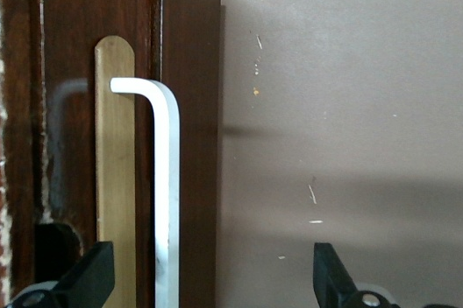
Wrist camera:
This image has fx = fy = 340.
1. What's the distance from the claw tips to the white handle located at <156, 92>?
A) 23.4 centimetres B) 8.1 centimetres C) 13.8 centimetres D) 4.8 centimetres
B) 8.1 centimetres
